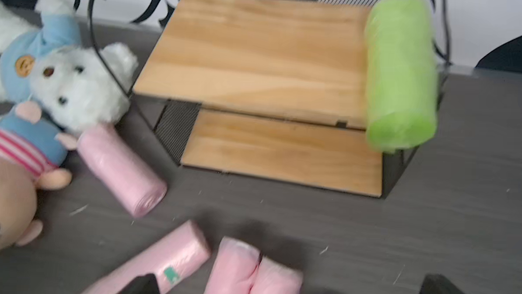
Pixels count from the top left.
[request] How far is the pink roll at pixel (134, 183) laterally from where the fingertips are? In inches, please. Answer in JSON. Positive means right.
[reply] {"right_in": -8.2}
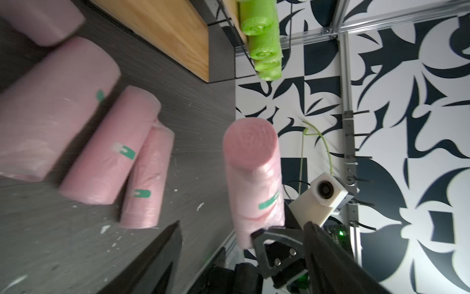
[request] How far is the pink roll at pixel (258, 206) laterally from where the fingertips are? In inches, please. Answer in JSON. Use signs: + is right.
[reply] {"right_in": 0.7}
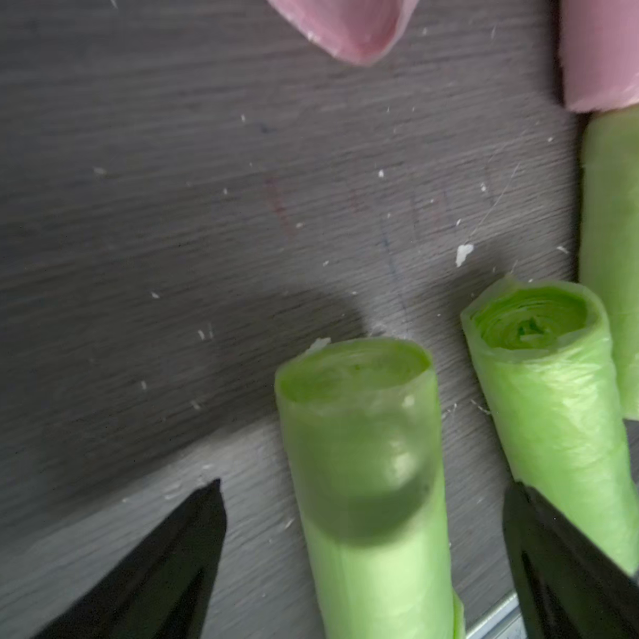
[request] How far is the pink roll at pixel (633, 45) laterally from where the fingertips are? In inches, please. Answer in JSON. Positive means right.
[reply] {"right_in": 4.0}
